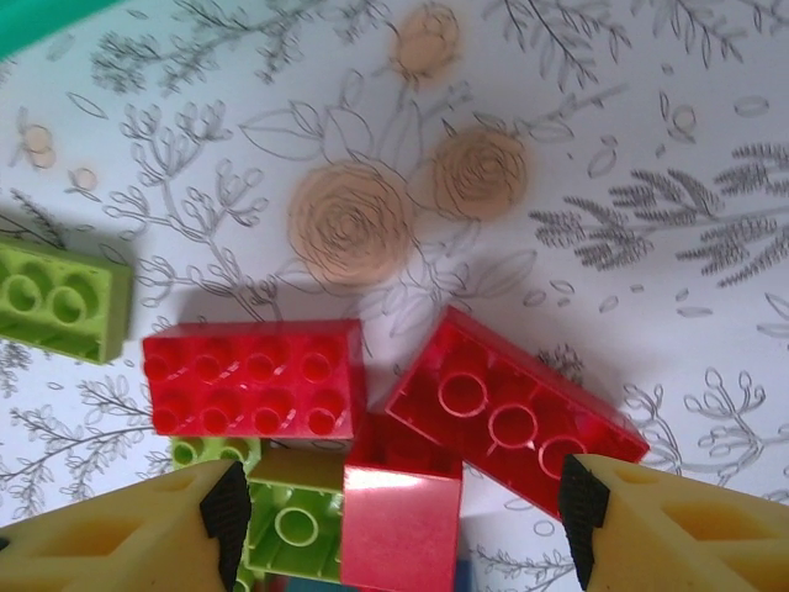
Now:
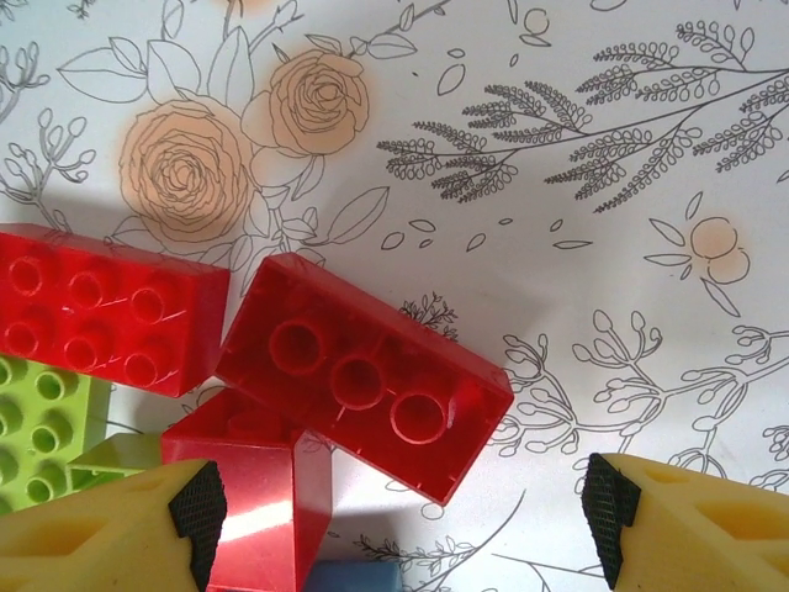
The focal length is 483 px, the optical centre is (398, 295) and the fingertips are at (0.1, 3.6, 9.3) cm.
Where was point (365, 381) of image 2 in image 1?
[518, 424]
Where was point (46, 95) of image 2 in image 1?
[227, 148]
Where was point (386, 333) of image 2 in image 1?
[540, 386]
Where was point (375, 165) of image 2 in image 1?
[525, 232]
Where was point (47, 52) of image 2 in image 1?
[232, 110]
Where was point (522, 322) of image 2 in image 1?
[641, 374]
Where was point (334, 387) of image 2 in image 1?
[492, 428]
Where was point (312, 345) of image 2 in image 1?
[476, 393]
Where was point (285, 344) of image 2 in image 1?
[453, 391]
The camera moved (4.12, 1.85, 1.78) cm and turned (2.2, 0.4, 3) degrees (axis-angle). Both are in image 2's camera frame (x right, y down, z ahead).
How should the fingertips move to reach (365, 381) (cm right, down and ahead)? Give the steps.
Match in image 1: (518, 424)
Lens distortion: small
Without the rotation = (518, 424) rotated by (-2.2, -0.4, -3) degrees = (523, 437)
Disparity in x = 523 − 365 = 158 px
Pixels from centre = 523 − 398 = 125 px
Depth = (focal length × move right − pixels from centre × move ahead) ÷ disparity = (483 × 4.12 − 125 × 1.78) ÷ 158 = (1989.96 − 222.5) ÷ 158 = 1767.46 ÷ 158 = 11.2 cm
Right of the camera = (x − centre x) × depth ÷ focal length = (365 − 398) × 11.2 ÷ 483 = -0.8 cm
Down from the camera = (y − centre y) × depth ÷ focal length = (381 − 295) × 11.2 ÷ 483 = 2.0 cm
Offset = (right, down, depth) − fingertips = (-0.8, 2.0, 11.2) − (0.1, 3.6, 9.3) = (-0.9, -1.6, 1.9) cm
Would the fingertips close on that exact spot? no
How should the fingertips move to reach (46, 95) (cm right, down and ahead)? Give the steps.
Match in image 1: (227, 148)
Lens distortion: small
Without the rotation = (227, 148) rotated by (-2.2, -0.4, -3) degrees = (218, 177)
Disparity in x = 218 − 46 = 172 px
Pixels from centre = 218 − 398 = -180 px
Depth = (focal length × move right − pixels from centre × move ahead) ÷ disparity = (483 × 4.12 − (-180) × 1.78) ÷ 172 = (1989.96 − (-320.4)) ÷ 172 = 2310.36 ÷ 172 = 13.4 cm
Right of the camera = (x − centre x) × depth ÷ focal length = (46 − 398) × 13.4 ÷ 483 = -9.8 cm
Down from the camera = (y − centre y) × depth ÷ focal length = (95 − 295) × 13.4 ÷ 483 = -5.5 cm
Offset = (right, down, depth) − fingertips = (-9.8, -5.5, 13.4) − (0.1, 3.6, 9.3) = (-9.9, -9.1, 4.1) cm
Would the fingertips close on that exact spot? no
